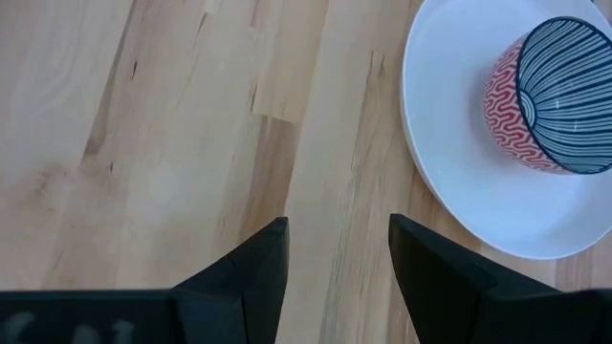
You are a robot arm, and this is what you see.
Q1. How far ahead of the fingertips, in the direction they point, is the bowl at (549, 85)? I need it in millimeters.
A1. about 190 millimeters

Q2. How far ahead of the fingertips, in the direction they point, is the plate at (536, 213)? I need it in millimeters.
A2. about 157 millimeters

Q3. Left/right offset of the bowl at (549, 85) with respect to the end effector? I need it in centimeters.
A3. 20.5 centimeters right

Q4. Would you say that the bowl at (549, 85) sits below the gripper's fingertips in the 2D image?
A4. no

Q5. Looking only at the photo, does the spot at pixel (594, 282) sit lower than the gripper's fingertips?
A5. yes

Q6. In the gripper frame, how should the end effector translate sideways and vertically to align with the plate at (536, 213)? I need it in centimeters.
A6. 19.8 centimeters right and 7.3 centimeters down

